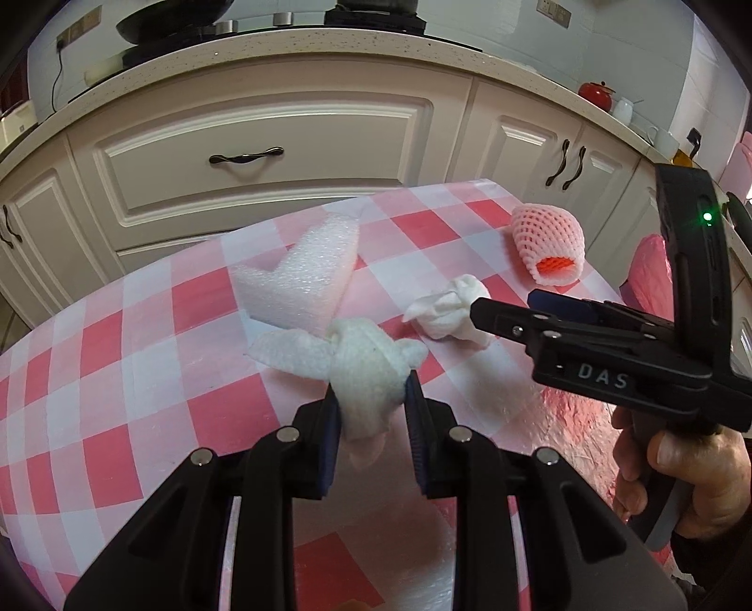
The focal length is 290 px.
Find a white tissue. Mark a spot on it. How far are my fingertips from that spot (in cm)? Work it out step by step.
Where the fingertips would meet: at (373, 384), depth: about 13.1 cm
White tissue: at (442, 315), depth: about 18.8 cm
Ahead = object depth - fingertip depth = 18.8 - 13.1 = 5.7 cm
Right of the fingertips: about 4.5 cm
Down from the fingertips: about -3.1 cm
Total distance = sqrt(ahead^2 + right^2 + down^2) = sqrt(5.7^2 + 4.5^2 + (-3.1)^2) = 7.9 cm
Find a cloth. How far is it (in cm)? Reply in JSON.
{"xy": [142, 374], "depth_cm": 16.3}
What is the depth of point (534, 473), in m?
0.061
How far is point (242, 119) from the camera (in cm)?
34.7
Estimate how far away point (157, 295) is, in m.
0.207
